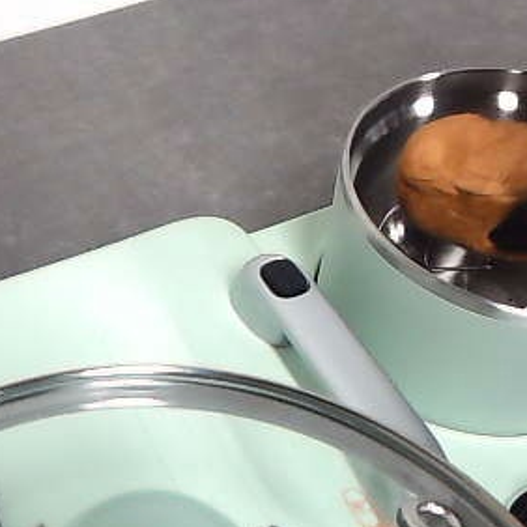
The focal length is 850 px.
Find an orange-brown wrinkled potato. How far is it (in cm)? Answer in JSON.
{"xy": [471, 167], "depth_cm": 38.5}
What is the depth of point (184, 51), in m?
0.666
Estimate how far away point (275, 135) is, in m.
0.605
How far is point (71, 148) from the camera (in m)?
0.598
